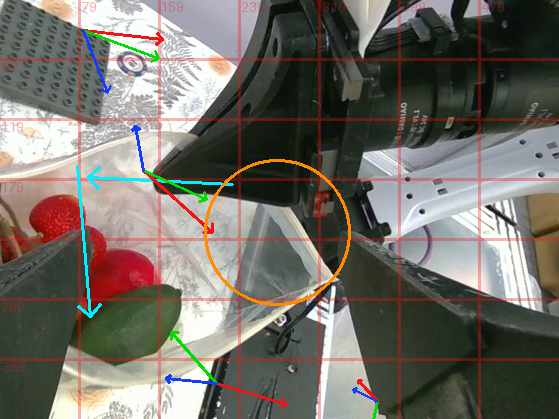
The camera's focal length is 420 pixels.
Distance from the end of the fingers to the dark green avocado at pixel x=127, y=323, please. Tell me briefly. Measured at the fingertips, my distance to the dark green avocado at pixel x=127, y=323 is 17.0cm.
